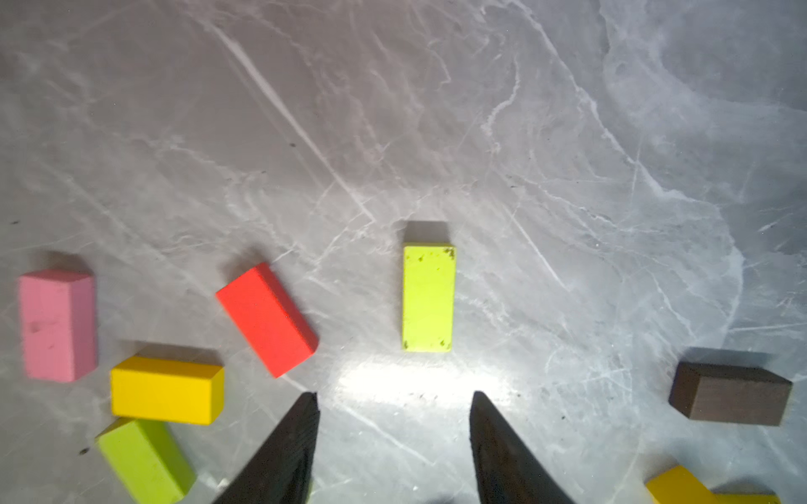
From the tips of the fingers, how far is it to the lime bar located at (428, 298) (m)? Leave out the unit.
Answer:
0.077
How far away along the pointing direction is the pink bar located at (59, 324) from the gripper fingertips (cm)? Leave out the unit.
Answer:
7.1
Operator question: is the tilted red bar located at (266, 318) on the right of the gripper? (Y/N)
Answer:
N.
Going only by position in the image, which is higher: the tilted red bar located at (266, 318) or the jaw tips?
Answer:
The tilted red bar located at (266, 318).
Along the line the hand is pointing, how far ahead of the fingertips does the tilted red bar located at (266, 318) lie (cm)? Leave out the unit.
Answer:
7.2
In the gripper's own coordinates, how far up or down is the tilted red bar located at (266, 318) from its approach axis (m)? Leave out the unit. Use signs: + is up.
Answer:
-0.022
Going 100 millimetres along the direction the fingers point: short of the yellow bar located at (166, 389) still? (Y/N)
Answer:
N.
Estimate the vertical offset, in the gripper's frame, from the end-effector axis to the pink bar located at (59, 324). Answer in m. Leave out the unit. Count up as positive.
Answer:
-0.026
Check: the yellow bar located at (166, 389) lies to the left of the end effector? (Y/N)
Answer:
Y.
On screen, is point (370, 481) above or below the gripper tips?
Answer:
Below.
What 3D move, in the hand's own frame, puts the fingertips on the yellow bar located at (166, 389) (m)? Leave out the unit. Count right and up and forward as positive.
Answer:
-0.138, -0.064, 0.059
